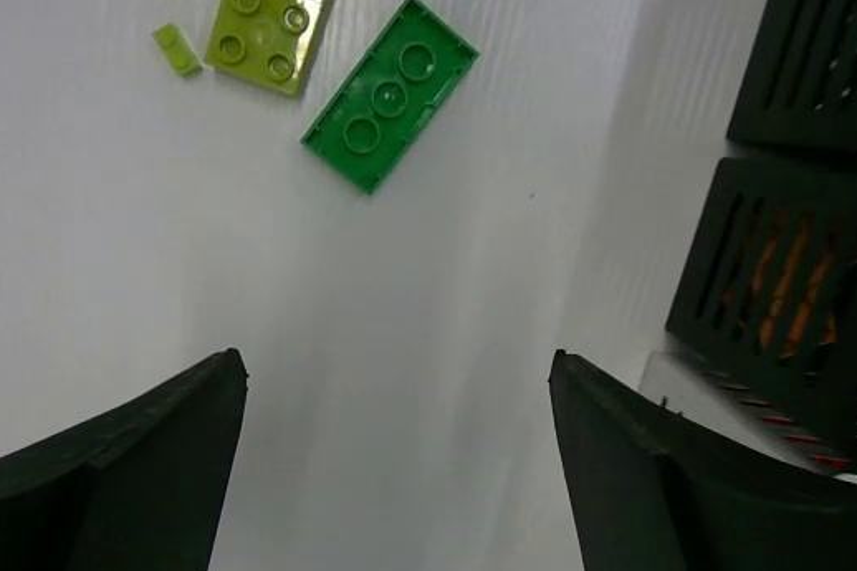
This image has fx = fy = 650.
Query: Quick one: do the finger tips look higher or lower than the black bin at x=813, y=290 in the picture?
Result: Lower
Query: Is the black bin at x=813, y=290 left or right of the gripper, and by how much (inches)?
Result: Right: 4.9 inches
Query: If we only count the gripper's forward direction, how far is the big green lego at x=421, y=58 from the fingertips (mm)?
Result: 128 millimetres
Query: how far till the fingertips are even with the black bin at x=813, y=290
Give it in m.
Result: 0.043 metres
